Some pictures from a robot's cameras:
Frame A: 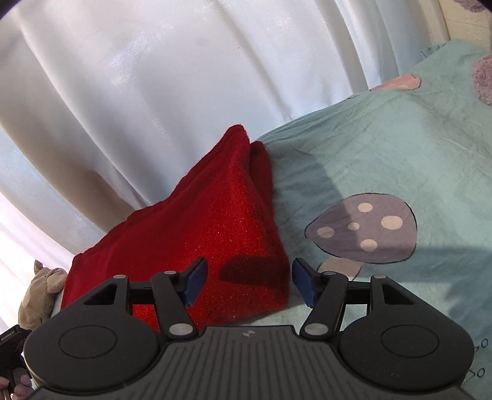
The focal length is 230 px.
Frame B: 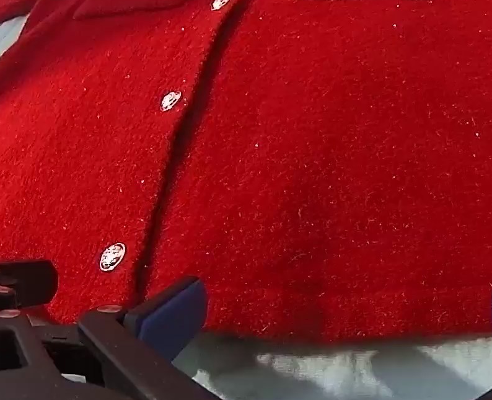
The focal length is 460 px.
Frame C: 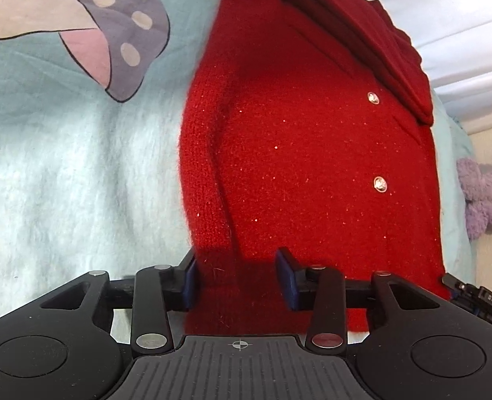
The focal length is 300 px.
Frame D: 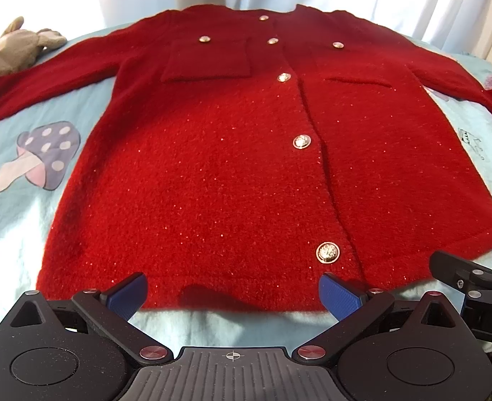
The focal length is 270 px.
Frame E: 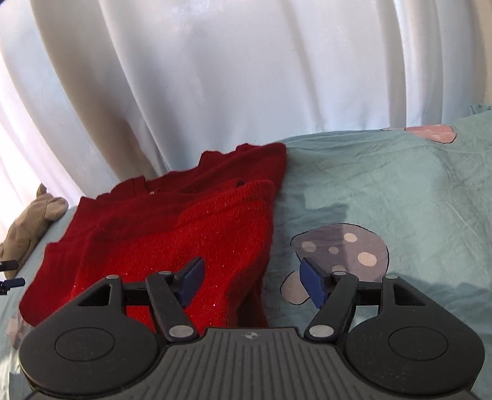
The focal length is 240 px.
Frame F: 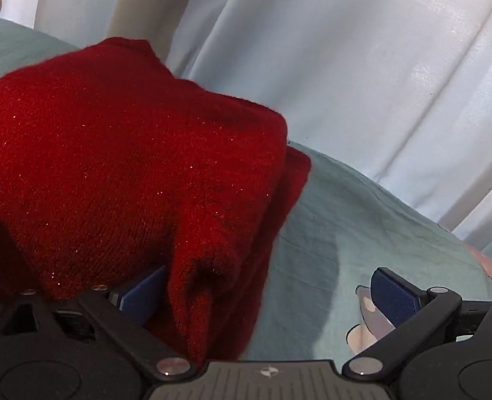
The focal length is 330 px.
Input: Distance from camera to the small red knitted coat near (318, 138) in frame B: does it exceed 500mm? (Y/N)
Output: N
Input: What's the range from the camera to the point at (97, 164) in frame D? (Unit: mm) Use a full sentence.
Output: Seen from the camera, the point at (97, 164) in frame D lies at a depth of 256mm.
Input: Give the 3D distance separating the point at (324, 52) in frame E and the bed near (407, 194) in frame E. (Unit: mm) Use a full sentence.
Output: In the real scene, the point at (324, 52) in frame E and the bed near (407, 194) in frame E are separated by 276mm, point to point.
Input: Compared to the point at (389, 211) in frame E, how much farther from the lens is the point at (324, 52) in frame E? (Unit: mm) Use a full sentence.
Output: The point at (324, 52) in frame E is more remote from the camera than the point at (389, 211) in frame E by 103mm.
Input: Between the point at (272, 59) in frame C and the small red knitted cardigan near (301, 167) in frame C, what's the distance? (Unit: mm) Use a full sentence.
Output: The point at (272, 59) in frame C and the small red knitted cardigan near (301, 167) in frame C sit about 93mm from each other.
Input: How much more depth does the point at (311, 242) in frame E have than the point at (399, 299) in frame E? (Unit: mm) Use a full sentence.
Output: Along the optical axis, the point at (311, 242) in frame E is offset behind the point at (399, 299) in frame E by 180mm.
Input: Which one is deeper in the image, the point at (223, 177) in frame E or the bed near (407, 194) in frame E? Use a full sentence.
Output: Given the bed near (407, 194) in frame E and the point at (223, 177) in frame E, the farther one from the lens is the point at (223, 177) in frame E.
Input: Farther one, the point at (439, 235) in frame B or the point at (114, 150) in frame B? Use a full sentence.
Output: Of the pair the point at (439, 235) in frame B and the point at (114, 150) in frame B, the one farther out is the point at (114, 150) in frame B.
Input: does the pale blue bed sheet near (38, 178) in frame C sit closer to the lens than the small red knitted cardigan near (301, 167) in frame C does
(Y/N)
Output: Y
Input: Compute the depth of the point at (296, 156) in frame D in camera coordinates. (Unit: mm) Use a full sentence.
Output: Seen from the camera, the point at (296, 156) in frame D lies at a depth of 262mm.
